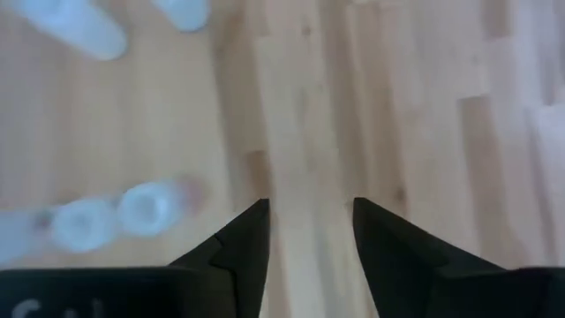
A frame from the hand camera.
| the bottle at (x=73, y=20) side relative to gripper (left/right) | left |
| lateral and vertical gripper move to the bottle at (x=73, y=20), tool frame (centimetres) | left 14.7 / up 7.9 |
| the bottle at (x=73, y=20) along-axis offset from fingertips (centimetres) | 10.5 |
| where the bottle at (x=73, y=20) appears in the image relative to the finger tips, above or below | above |
